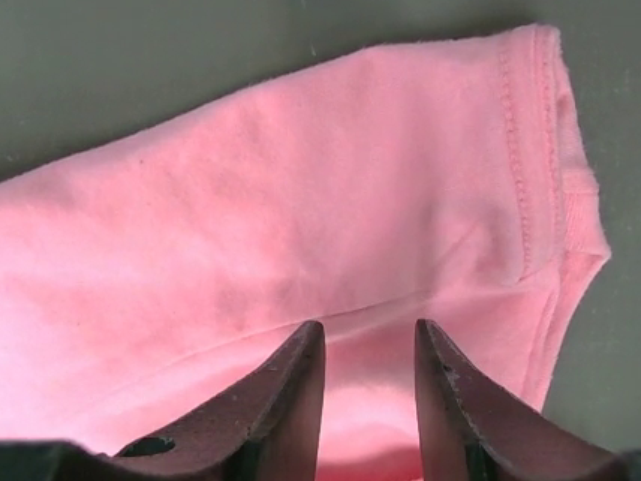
the depth at the spot at pixel 201,198 in m? No need to be exact. -> 0.15 metres
Looking at this photo, would you say the spot at pixel 8,8 is nearer to the camera than the spot at pixel 545,456? True or false? -> false
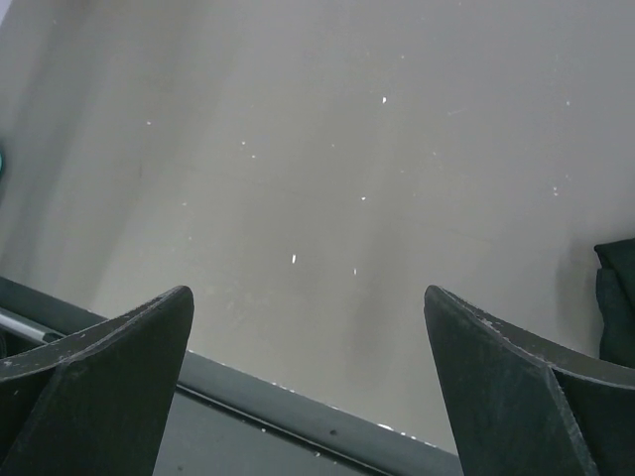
the depth at the spot at pixel 70,355 in m? No need to be exact. -> 0.08 metres
Looking at this photo, would you say the spot at pixel 593,458 is nearer to the camera than the spot at pixel 250,18? True or false? -> true
